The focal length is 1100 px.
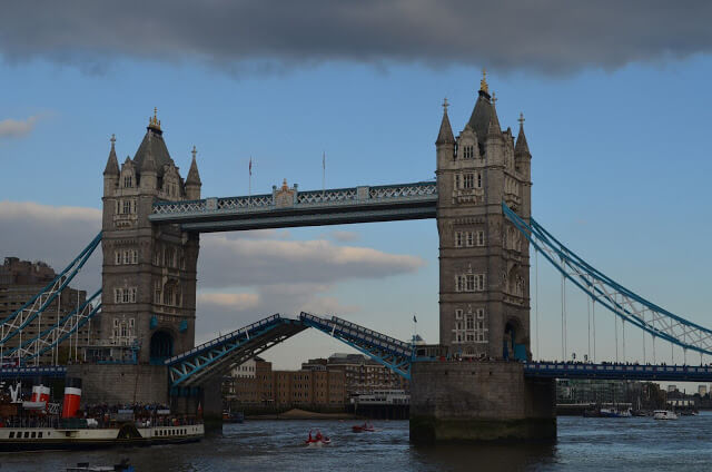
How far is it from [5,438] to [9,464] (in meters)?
9.01

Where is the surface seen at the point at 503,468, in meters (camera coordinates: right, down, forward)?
(9.36, 14.73, 70.06)

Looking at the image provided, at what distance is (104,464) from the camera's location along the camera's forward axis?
69.4 metres

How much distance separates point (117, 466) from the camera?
63.2m

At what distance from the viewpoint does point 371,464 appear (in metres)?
74.4

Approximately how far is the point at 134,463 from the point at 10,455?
10.6 m

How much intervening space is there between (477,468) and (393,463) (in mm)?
7029

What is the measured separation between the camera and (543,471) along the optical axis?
68.4 metres

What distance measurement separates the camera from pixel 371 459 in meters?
79.1

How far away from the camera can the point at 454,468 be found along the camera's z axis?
229 ft

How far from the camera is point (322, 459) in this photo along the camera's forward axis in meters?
79.4

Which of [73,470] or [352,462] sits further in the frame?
[352,462]

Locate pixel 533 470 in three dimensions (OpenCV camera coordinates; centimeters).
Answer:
(1109, 1463, 6894)

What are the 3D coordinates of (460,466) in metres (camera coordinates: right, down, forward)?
(6.64, 14.74, 70.44)

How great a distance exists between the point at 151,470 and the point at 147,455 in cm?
1003

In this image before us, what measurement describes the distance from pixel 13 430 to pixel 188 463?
14548 millimetres

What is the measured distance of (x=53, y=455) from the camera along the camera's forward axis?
77.8 metres

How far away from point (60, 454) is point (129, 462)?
8841mm

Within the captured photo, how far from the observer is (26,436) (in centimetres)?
7994
